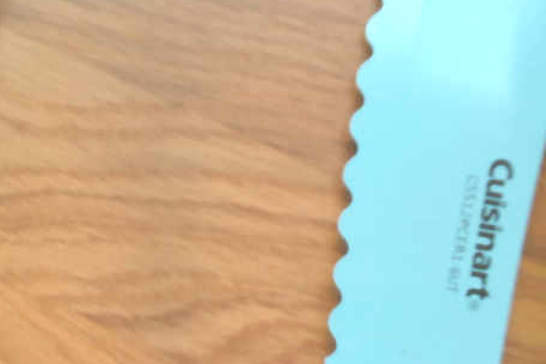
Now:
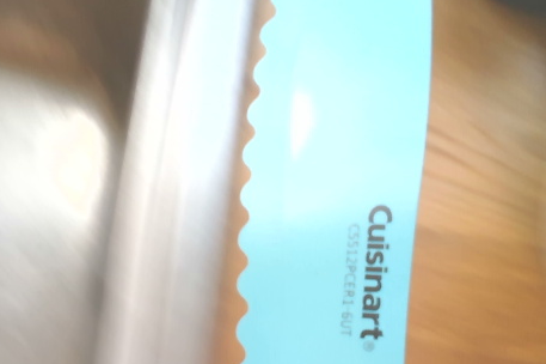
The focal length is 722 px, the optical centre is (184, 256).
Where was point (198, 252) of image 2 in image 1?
out of view
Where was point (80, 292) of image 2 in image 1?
out of view
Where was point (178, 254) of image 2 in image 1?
out of view
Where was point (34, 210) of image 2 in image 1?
out of view
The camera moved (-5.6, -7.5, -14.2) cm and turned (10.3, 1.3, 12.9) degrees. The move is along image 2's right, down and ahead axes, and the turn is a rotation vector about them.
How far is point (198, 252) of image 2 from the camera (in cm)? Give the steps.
Match in image 1: out of view, so can't triangulate
Estimated depth ≈ 30.8 cm
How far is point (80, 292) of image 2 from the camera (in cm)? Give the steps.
Match in image 1: out of view, so can't triangulate
Estimated depth ≈ 45.0 cm
